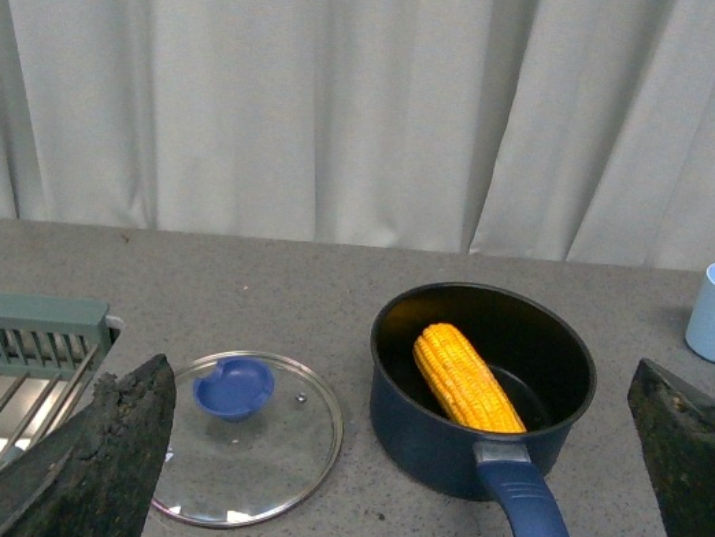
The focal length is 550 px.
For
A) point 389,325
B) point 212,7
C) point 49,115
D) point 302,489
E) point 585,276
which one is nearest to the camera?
point 302,489

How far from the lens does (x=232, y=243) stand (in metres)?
0.688

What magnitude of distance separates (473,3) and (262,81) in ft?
0.754

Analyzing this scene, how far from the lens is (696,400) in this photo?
3.31 inches

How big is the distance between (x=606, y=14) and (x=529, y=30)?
0.259 ft

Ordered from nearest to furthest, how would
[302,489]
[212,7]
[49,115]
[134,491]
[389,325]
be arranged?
[134,491] → [302,489] → [389,325] → [212,7] → [49,115]

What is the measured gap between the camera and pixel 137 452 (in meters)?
0.082

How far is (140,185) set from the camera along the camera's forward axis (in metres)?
0.689

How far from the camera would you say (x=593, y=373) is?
401 millimetres

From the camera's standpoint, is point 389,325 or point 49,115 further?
point 49,115

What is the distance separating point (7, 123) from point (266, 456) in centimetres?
53.6

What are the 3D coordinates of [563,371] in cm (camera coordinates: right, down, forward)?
(16.6, 8.4, 44.2)

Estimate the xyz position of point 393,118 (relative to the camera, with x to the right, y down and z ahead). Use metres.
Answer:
(0.041, -0.169, 0.619)

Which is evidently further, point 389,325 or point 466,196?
point 466,196

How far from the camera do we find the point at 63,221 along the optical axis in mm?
704

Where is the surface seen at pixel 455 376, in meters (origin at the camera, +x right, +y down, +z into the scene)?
(0.077, 0.085, 0.433)

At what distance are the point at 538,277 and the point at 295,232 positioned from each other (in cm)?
30.8

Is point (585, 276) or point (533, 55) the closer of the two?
point (533, 55)

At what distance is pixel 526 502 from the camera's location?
0.999 feet

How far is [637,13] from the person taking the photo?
562mm

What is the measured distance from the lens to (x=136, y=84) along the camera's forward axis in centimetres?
61.8

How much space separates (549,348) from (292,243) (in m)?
0.356

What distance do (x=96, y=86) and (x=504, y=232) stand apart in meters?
0.509
